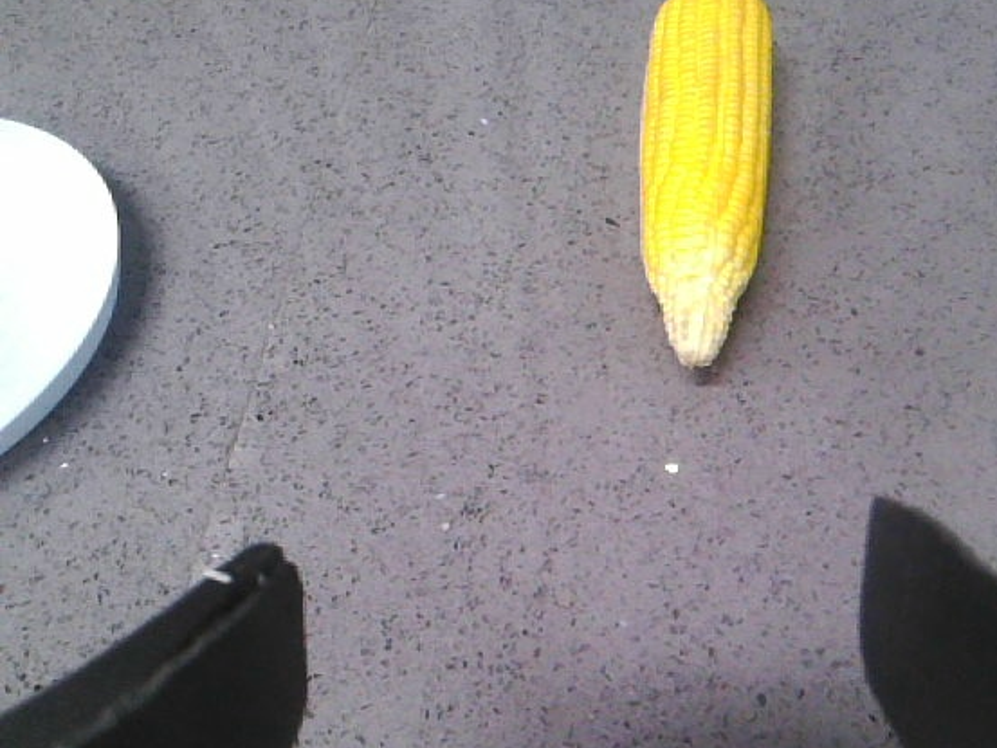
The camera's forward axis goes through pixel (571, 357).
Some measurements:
If the gripper had to move its fingertip point to the corn, what x, y, z displacement in millimetres along the camera axes (x forward, y right, z up) would that be?
(228, 51, 152)
